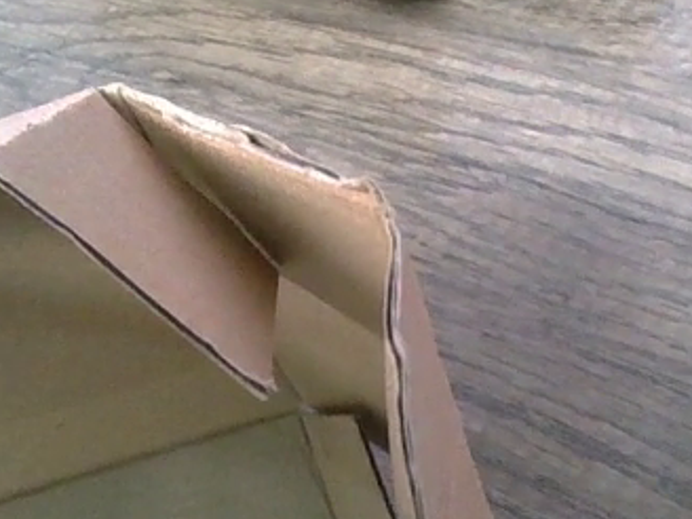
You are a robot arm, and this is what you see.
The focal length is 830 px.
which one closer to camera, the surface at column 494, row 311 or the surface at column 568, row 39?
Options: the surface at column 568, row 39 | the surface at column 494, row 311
the surface at column 494, row 311
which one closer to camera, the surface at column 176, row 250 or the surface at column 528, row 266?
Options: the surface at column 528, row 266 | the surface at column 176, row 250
the surface at column 176, row 250
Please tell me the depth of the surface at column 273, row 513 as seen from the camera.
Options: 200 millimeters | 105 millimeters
200 millimeters
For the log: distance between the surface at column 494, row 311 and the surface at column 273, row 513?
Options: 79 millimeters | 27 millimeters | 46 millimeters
79 millimeters
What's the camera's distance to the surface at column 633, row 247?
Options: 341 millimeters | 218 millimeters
218 millimeters
